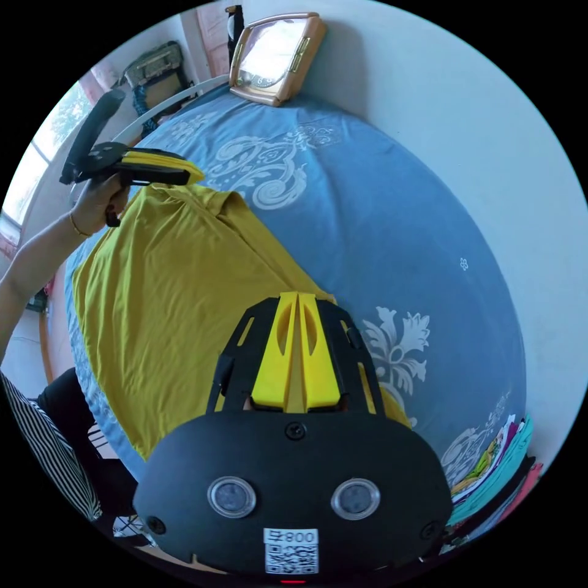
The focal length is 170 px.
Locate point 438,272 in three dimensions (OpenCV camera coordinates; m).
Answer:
(0.247, -0.043, 0.236)

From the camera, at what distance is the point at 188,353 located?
0.223 meters

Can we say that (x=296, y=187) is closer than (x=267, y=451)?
No

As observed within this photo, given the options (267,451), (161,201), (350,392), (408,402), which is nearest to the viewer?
(267,451)

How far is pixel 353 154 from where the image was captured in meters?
0.279

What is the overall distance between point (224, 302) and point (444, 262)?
1.244 feet

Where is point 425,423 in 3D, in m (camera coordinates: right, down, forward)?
(0.230, 0.223, 0.200)

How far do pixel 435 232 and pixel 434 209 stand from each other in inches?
2.38

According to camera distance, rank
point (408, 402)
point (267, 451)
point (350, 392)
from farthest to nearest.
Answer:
point (408, 402), point (350, 392), point (267, 451)

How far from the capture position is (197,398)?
21.1cm

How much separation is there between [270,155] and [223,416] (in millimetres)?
421

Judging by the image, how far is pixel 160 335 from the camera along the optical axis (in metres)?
0.227

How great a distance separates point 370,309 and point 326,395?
19.9cm

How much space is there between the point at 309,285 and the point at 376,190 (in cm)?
22.6

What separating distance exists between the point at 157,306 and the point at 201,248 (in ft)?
0.410

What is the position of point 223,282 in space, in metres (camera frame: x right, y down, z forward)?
(-0.108, -0.023, 0.240)

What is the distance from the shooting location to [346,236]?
25.1 cm

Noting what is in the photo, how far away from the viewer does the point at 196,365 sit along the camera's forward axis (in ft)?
0.721

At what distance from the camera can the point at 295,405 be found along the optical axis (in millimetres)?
204

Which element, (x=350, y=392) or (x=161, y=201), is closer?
(x=350, y=392)

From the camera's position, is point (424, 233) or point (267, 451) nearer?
point (267, 451)

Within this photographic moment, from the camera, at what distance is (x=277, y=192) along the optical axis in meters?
0.271

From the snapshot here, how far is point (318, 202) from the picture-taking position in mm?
262
